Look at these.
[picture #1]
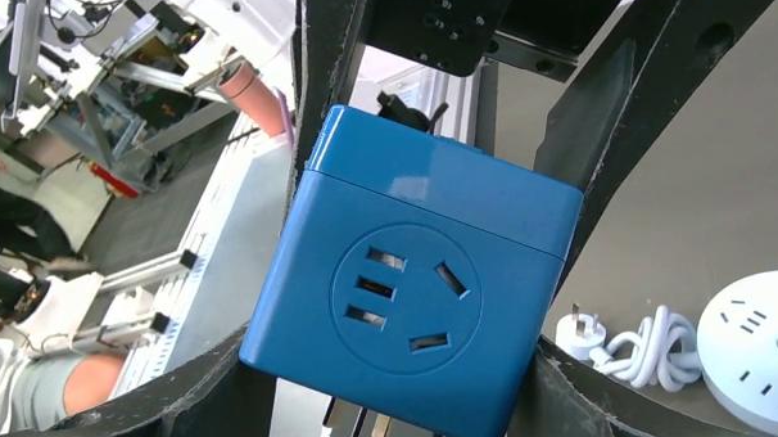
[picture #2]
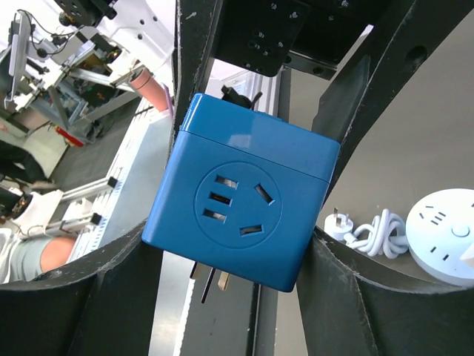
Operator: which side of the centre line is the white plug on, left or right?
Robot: Right
